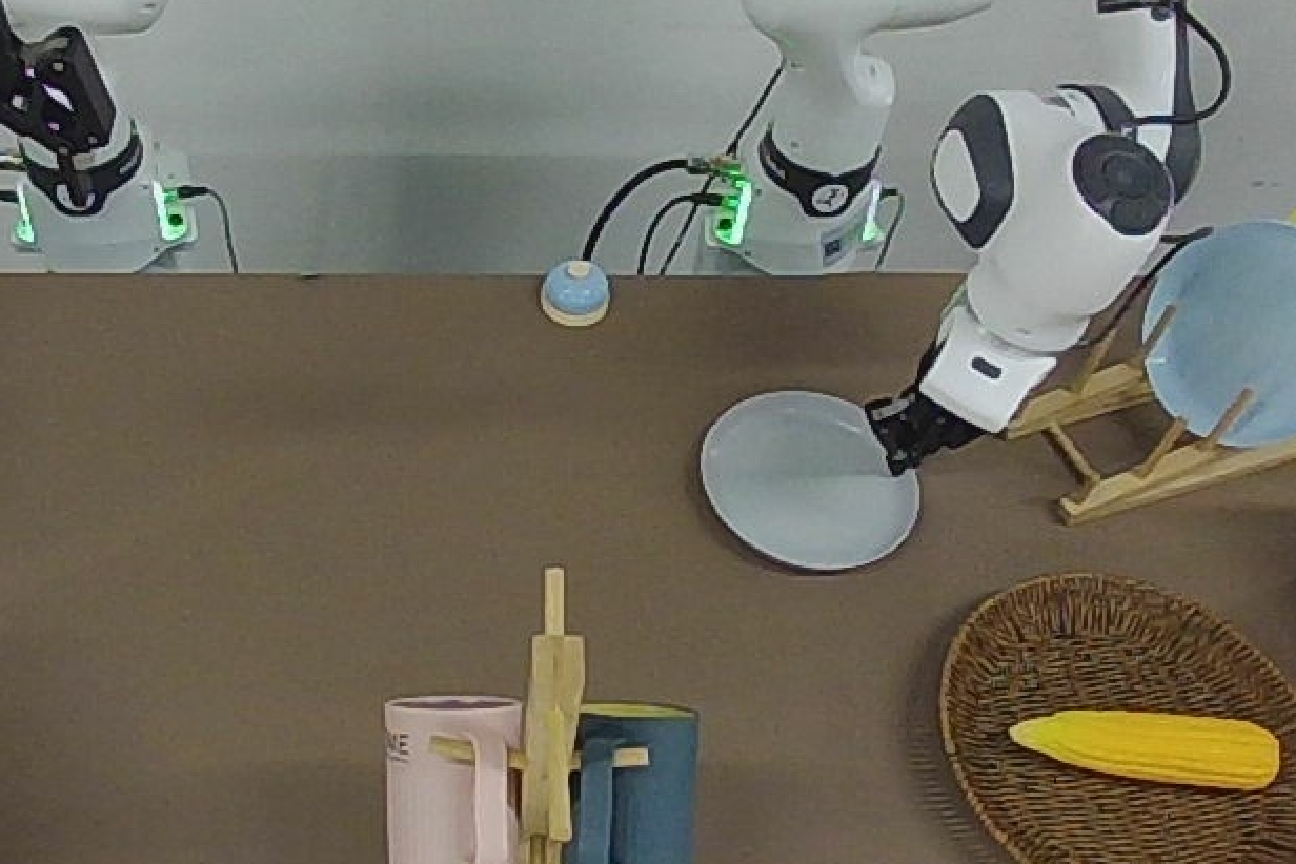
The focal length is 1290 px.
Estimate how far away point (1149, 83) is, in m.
0.897
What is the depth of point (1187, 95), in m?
0.895
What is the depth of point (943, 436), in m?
1.055
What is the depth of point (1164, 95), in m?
0.893
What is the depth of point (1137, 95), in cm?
89.7
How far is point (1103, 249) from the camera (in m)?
0.816
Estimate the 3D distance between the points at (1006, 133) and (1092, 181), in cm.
8.4
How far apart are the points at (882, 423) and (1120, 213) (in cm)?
26.6
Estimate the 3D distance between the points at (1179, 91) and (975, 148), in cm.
15.5
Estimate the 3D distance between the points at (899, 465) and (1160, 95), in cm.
34.4
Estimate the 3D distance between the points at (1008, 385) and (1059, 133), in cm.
17.2
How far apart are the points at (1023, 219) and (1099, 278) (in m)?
0.062
